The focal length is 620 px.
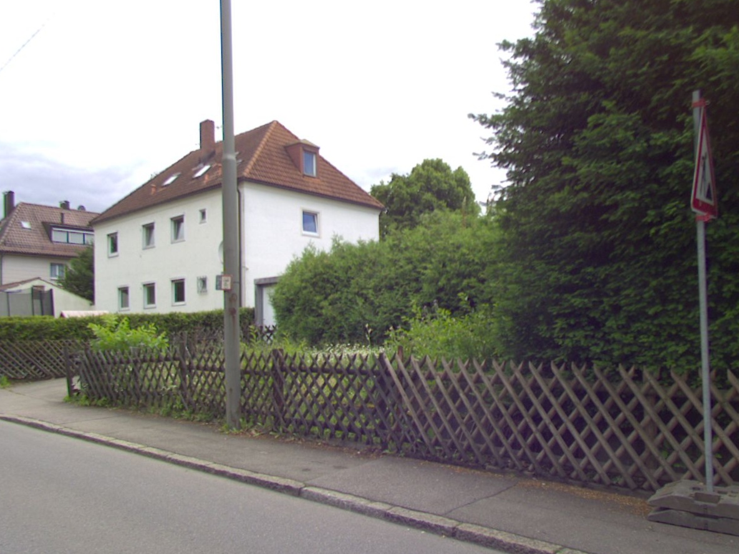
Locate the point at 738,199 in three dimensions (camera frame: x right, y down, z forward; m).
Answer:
(2.81, -0.57, 4.77)

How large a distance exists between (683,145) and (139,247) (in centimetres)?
2938

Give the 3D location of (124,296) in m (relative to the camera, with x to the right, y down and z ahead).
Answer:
(-13.69, 1.08, 34.81)

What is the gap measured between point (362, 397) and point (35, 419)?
563cm

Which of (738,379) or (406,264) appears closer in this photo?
(738,379)

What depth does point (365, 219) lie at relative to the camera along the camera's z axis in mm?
31066

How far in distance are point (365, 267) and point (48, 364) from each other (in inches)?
382

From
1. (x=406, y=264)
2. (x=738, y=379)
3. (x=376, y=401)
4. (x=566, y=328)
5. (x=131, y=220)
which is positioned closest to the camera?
(x=738, y=379)

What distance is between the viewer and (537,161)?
20.3 ft

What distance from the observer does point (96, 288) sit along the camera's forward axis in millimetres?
33658

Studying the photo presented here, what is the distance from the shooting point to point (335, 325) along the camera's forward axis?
12795 millimetres

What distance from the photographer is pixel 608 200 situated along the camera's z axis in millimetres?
5411

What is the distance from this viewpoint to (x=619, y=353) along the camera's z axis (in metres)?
5.33

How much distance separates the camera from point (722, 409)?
15.3 feet

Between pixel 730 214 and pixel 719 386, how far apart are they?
4.09 feet

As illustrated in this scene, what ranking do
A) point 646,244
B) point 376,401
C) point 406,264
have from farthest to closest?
point 406,264
point 376,401
point 646,244

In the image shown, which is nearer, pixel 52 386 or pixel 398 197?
pixel 52 386

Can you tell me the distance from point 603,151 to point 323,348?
8.36 metres

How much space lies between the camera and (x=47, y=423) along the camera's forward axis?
957cm

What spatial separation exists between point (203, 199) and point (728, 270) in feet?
82.0

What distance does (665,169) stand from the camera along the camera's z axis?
493 centimetres

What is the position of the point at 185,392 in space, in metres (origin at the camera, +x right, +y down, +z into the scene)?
(-2.86, 1.74, 9.58)

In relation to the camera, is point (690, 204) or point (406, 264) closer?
point (690, 204)
